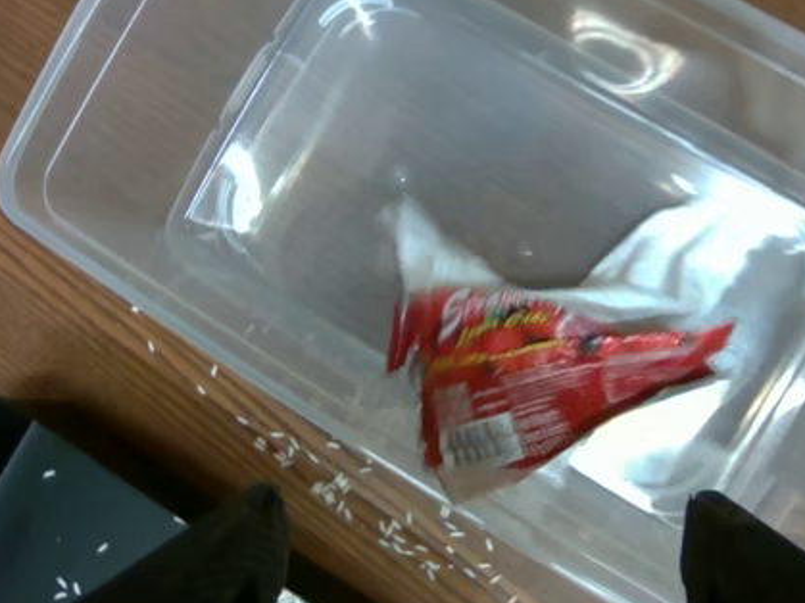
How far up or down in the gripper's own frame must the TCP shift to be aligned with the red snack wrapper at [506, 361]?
4.8 cm down
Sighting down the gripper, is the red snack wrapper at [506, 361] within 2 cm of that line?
No
